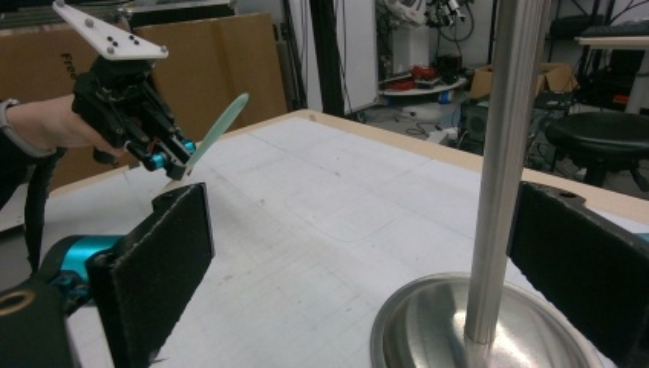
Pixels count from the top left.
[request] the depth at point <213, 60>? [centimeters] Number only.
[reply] 197.4
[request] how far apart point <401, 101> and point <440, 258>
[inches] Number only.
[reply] 121.9
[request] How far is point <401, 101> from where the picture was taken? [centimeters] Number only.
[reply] 321.7
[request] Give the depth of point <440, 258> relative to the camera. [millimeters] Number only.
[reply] 312
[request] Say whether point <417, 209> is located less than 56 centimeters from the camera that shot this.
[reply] Yes.
